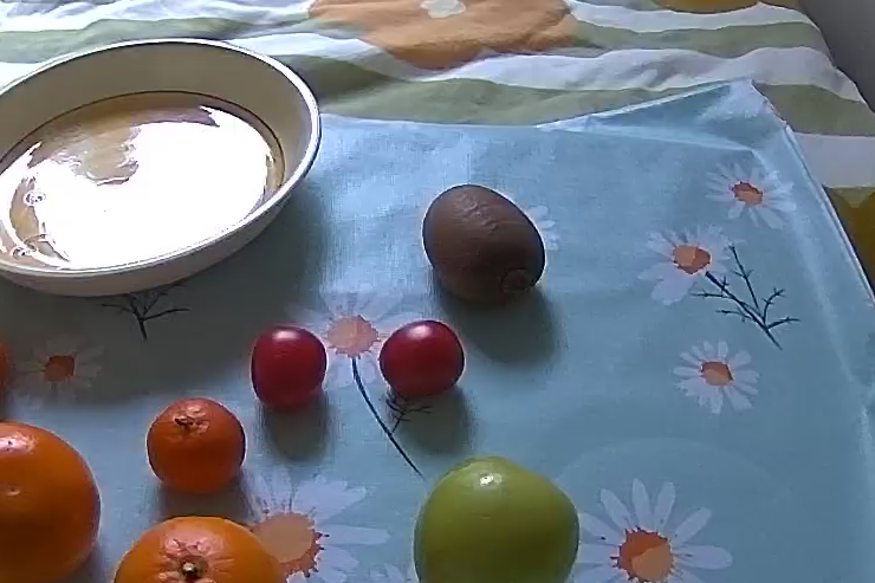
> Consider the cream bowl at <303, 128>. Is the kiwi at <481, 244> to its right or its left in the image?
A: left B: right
B
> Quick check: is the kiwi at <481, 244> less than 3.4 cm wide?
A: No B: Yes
A
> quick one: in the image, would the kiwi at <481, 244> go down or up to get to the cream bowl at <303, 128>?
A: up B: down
A
